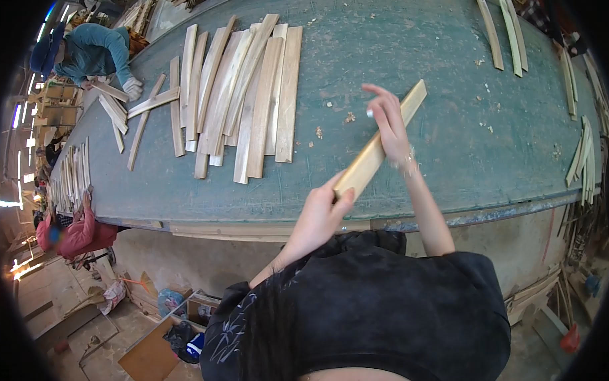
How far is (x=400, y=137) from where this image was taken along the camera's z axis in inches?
11.06

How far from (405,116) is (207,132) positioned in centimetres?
53.6

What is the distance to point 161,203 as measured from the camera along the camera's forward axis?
65.8 cm

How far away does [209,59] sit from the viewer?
530mm

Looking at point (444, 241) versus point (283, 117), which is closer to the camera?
point (444, 241)

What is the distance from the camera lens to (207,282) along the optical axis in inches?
65.16

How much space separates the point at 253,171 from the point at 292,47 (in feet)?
1.234

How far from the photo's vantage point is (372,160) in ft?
0.992

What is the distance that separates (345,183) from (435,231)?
195 millimetres

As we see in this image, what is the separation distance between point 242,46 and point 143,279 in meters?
2.997

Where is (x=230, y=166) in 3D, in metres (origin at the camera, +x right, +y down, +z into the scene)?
(-0.221, -0.073, 0.583)

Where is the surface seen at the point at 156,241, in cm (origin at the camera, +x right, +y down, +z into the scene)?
(-153.9, 52.0, 166.0)

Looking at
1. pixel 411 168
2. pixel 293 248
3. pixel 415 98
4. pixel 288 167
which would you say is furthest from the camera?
pixel 288 167

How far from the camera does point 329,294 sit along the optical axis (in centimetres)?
19.0

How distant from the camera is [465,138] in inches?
16.78

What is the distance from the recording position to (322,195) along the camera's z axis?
10.55 inches

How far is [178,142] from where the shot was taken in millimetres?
606

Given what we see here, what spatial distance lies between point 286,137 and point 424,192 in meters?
0.363

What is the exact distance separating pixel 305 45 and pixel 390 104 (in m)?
0.377

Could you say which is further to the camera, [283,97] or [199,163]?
[199,163]

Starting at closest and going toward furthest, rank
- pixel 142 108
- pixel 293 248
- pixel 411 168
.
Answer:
pixel 293 248, pixel 411 168, pixel 142 108

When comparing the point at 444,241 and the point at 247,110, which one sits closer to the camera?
the point at 444,241

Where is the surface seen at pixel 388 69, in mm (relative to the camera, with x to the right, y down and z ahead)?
(226, -327, 449)
